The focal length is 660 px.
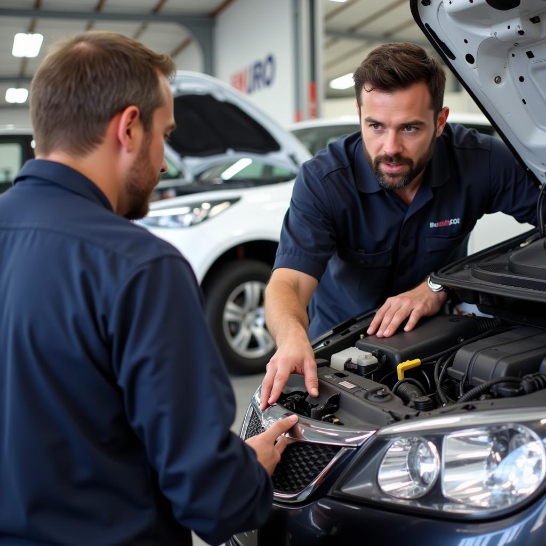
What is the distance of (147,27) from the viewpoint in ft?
36.1

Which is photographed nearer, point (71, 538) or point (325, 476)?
point (71, 538)

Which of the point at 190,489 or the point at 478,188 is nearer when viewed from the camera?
the point at 190,489

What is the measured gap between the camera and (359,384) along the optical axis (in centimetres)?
139

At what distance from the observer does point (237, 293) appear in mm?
3639

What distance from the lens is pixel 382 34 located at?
1238 centimetres

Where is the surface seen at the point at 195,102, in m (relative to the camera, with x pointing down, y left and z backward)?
(-1.01, 0.46, -3.90)

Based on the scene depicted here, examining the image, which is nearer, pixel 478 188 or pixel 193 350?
pixel 193 350

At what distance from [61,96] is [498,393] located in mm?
895

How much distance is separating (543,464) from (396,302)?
0.72 meters

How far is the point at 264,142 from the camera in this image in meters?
4.06

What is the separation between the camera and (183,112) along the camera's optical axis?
4008mm

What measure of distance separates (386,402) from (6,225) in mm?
759

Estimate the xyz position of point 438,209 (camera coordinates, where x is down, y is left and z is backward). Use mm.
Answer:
(-193, -503, -2010)

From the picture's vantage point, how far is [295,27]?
7691mm

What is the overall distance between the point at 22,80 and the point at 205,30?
7.73 m

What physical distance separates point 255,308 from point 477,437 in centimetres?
265

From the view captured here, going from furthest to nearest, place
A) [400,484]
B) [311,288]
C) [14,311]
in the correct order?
[311,288] → [400,484] → [14,311]

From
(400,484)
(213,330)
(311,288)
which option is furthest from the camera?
(213,330)

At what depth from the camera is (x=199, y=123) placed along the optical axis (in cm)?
409

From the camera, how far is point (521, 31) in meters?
1.61

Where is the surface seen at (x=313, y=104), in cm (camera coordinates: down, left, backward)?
(-198, -48, -775)

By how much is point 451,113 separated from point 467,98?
33.4ft
